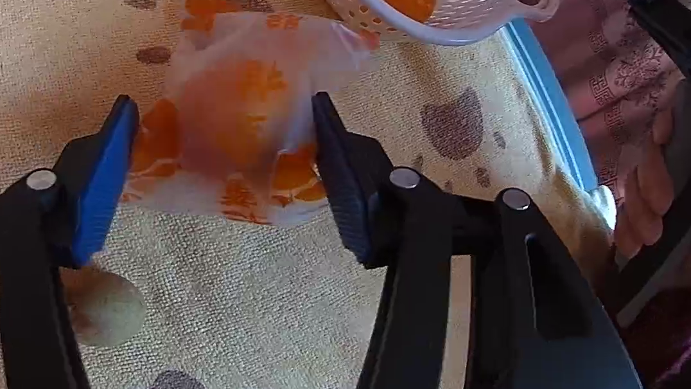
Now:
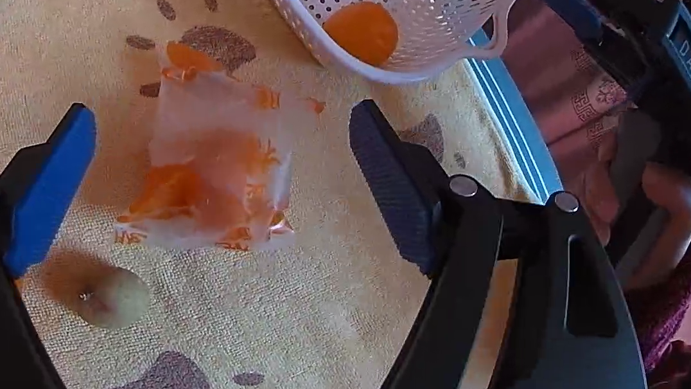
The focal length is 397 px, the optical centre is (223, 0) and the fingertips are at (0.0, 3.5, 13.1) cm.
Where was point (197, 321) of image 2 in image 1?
[204, 335]
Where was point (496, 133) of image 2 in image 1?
[534, 110]
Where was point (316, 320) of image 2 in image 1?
[345, 329]
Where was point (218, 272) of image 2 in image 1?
[230, 276]
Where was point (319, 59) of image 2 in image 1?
[348, 20]
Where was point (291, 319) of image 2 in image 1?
[316, 329]
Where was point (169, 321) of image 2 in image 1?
[171, 336]
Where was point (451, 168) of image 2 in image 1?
[489, 149]
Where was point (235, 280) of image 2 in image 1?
[251, 285]
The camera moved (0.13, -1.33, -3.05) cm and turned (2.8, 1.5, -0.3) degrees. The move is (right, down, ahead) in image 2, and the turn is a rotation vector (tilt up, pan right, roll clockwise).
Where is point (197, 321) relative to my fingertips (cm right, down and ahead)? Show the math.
Match in image 1: (204, 335)
Lens distortion: large, but it has little effect on this depth
With the camera's turn undone = (204, 335) rotated by (-2.8, -1.5, 0.3) degrees = (191, 370)
Parallax in y = 370 - 321 = 49 px
Pixels from centre = 370 - 0 = 370 px
Depth = (focal length × move down - pixels from centre × move ahead) / parallax = (397 × (-1.33) - 370 × (-3.05)) / 49 = (-528.01 - (-1128.5)) / 49 = 600.49 / 49 = 12.3 cm
Right of the camera ≈ -1.0 cm
Down from the camera ≈ 13.1 cm
From the fingertips = (right, down, depth) - fingertips = (-1.0, 13.1, 12.3) - (0.0, 3.5, 13.1) = (-1.0, 9.6, -0.8) cm
Between the fingers? no
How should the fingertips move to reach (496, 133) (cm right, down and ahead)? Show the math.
Match in image 1: (534, 110)
Lens distortion: too large to triangulate
Depth by eye ≈ 22.4 cm
Right of the camera ≈ 19.7 cm
Down from the camera ≈ 9.5 cm
From the fingertips = (right, down, depth) - fingertips = (19.7, 9.5, 22.4) - (0.0, 3.5, 13.1) = (19.7, 6.0, 9.3) cm
Between the fingers? no
